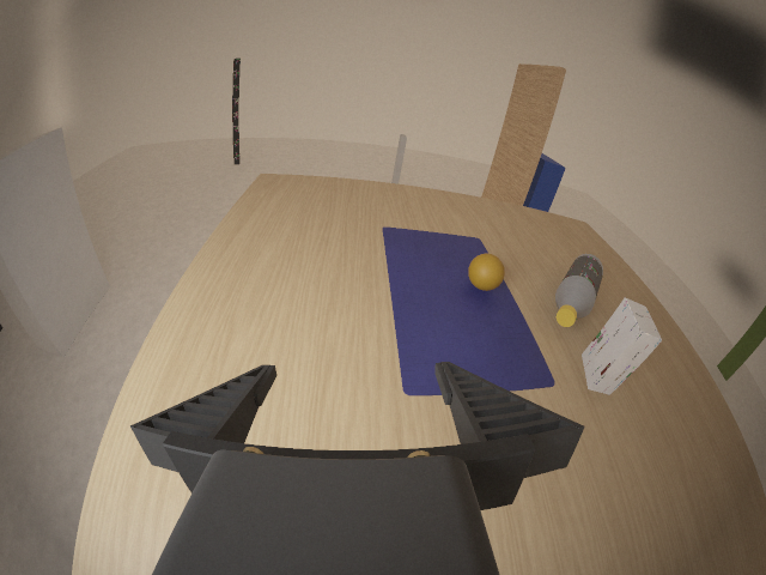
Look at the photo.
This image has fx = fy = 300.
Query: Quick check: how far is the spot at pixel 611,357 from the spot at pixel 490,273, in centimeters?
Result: Around 20.7 centimeters.
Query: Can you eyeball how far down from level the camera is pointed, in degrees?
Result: Around 39°.
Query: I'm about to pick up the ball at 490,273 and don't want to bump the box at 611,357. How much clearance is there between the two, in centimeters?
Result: Around 16.5 centimeters.
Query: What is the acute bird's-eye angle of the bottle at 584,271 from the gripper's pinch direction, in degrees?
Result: Around 44°.
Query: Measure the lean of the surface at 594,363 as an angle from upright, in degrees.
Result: Around 0°.
